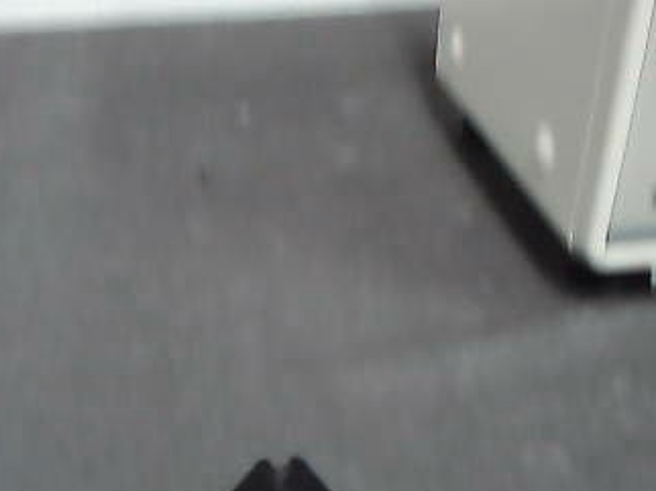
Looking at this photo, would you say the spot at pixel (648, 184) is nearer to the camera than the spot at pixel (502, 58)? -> yes
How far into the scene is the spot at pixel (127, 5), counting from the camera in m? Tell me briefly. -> 0.704 m, roughly.
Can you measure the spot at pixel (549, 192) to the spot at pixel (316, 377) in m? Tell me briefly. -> Straight line: 0.120 m.
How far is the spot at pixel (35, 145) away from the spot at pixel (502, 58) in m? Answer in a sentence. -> I'd say 0.258 m.
